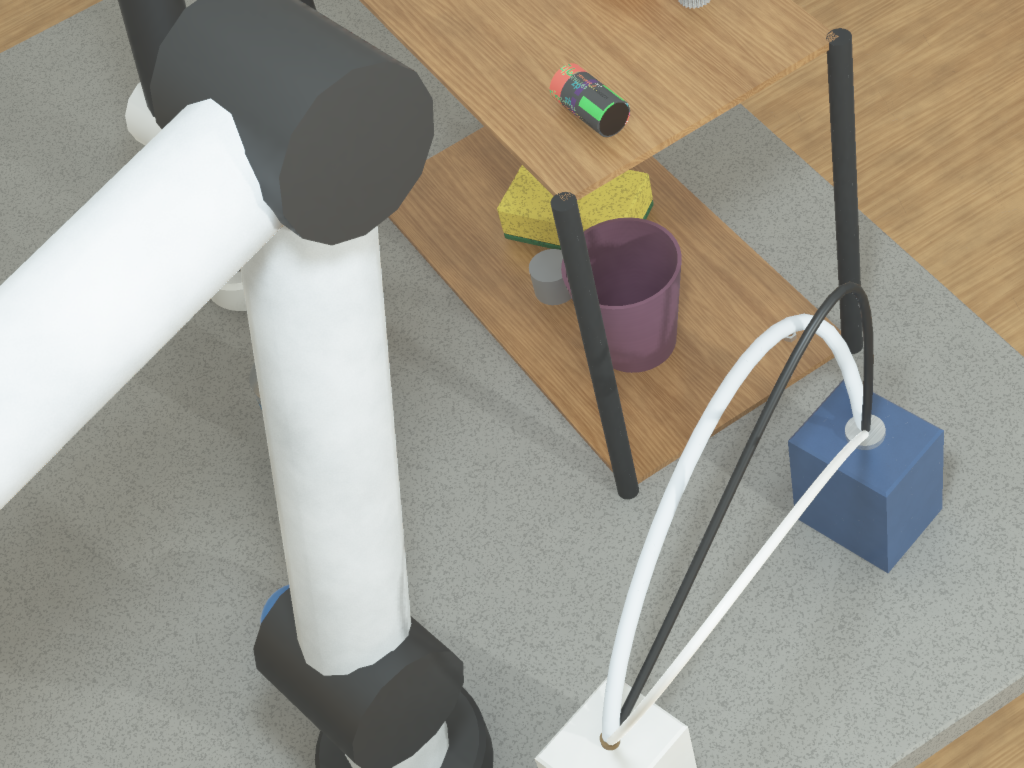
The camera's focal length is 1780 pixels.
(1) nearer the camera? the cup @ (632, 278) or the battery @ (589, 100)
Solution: The battery
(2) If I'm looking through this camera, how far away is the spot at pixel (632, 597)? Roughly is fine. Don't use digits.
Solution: One hundred eleven centimetres
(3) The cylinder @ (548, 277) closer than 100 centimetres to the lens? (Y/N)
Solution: N
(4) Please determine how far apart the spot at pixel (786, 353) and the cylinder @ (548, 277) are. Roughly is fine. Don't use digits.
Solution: Twenty centimetres
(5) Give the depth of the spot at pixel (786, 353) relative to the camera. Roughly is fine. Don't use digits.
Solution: One hundred thirty-eight centimetres
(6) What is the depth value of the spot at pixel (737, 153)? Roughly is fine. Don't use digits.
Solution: One hundred fifty-three centimetres
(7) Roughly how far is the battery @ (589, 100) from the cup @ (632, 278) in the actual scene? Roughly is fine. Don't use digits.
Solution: Thirty-two centimetres
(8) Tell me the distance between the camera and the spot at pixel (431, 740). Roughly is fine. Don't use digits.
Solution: One hundred sixteen centimetres
